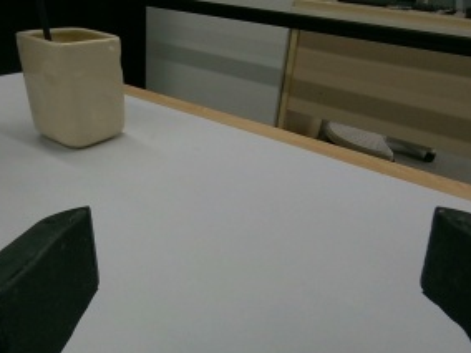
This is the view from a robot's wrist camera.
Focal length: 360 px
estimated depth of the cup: 34.2 centimetres
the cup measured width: 9.6 centimetres
